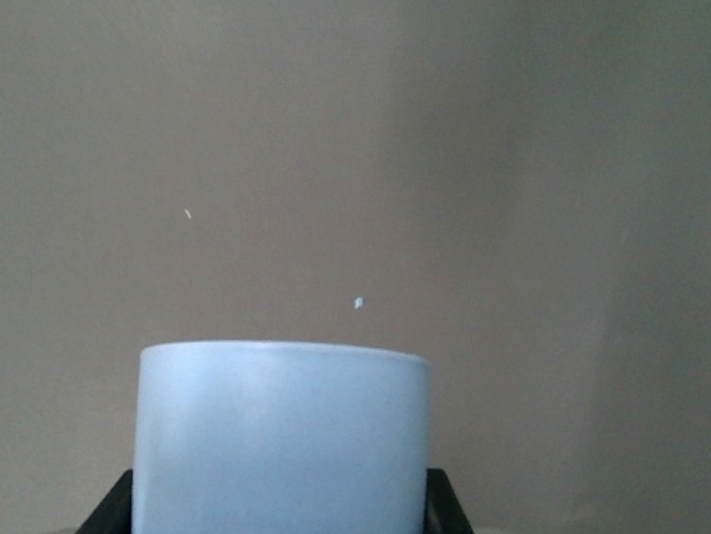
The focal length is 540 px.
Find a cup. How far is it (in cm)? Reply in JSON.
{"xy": [280, 477], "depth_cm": 10.4}
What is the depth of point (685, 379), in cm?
44.9
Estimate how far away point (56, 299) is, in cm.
42.7
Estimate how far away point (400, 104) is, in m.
0.414
